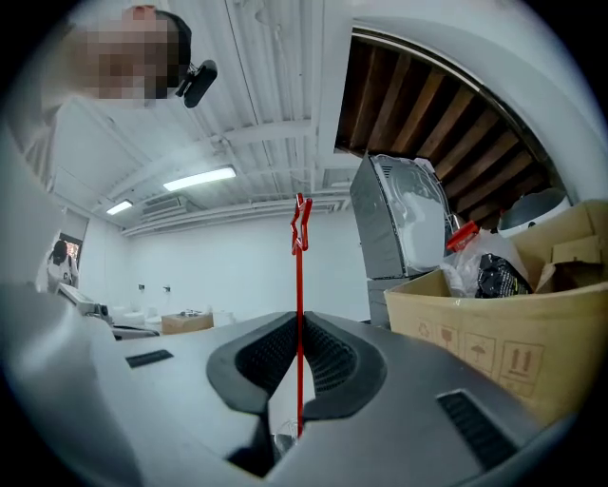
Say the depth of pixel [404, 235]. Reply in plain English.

The camera is separated from pixel [404, 235] by 2.2ft.

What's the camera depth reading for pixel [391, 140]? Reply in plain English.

Pixel [391, 140] appears at a camera distance of 4.0ft.

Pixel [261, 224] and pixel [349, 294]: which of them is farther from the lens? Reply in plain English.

Of the pair pixel [261, 224] and pixel [349, 294], the one farther out is pixel [261, 224].

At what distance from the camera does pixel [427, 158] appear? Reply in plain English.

The camera depth at pixel [427, 158] is 2.8ft.

